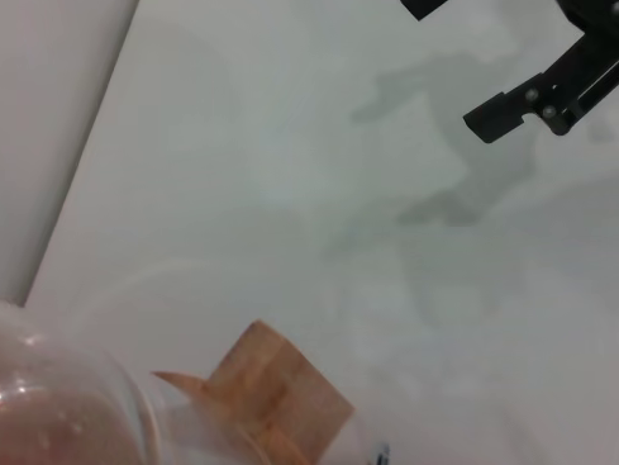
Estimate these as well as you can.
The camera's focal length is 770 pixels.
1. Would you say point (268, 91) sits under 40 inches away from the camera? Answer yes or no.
Yes
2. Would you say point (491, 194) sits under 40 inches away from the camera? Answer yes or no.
Yes
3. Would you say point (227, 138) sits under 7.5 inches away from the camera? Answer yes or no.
No
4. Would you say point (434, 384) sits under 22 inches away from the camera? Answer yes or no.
Yes
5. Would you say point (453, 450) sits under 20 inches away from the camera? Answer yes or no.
Yes
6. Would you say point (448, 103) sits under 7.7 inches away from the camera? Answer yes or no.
No
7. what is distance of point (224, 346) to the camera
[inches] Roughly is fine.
Around 16 inches
